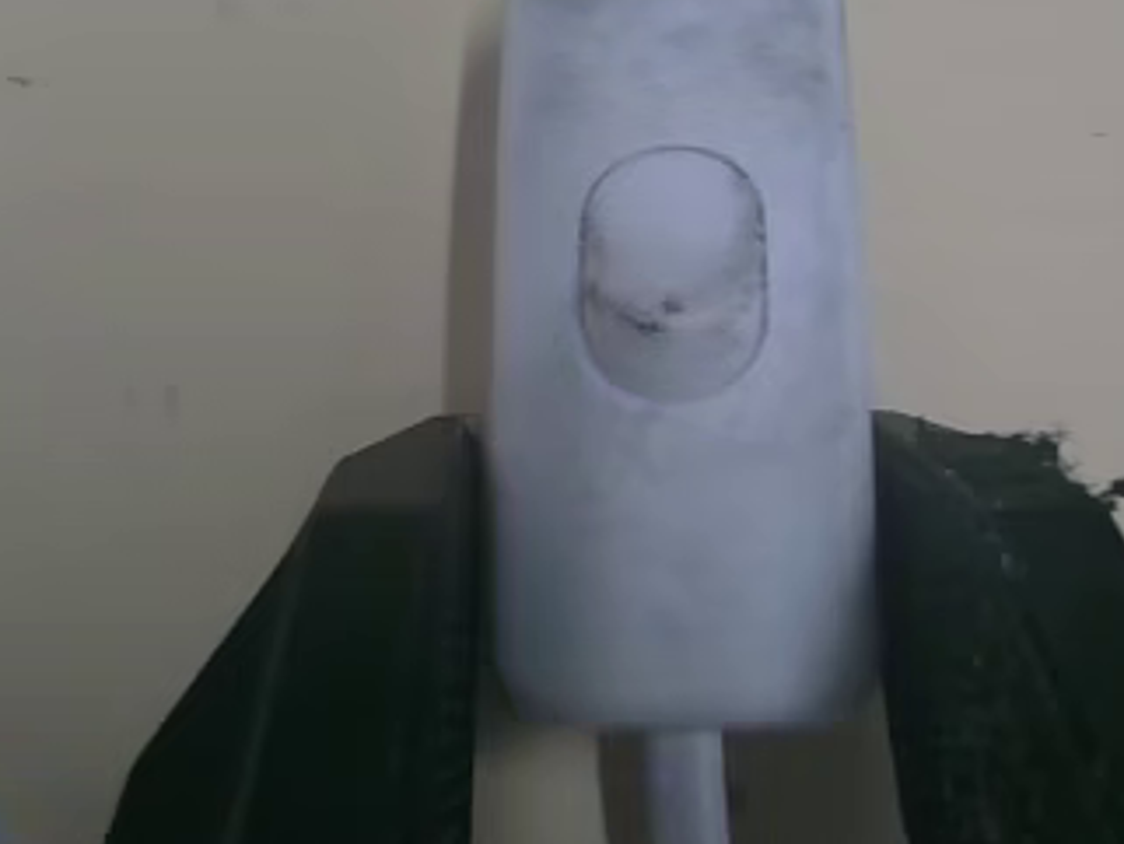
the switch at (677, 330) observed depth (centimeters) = 8.9
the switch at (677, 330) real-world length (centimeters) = 1.7
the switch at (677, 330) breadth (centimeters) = 1.2
